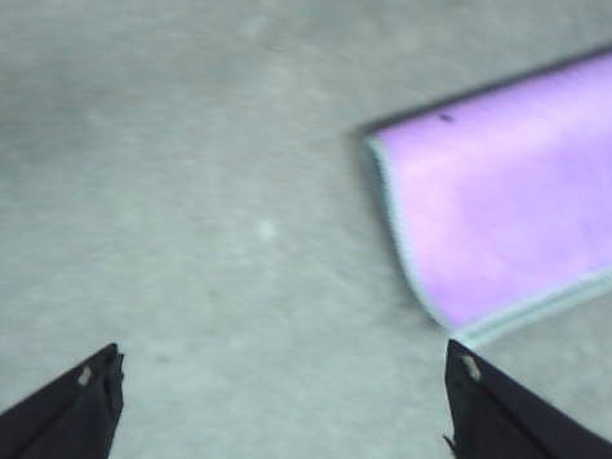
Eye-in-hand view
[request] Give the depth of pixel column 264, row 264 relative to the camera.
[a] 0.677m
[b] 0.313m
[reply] [b]
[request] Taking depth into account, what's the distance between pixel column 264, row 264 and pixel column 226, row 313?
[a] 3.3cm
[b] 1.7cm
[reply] [a]
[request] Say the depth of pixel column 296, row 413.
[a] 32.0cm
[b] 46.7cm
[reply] [a]
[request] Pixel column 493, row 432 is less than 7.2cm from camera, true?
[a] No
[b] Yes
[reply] [a]
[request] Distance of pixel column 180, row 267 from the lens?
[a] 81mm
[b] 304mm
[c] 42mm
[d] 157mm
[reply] [b]
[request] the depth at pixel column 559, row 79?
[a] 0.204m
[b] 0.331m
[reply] [b]
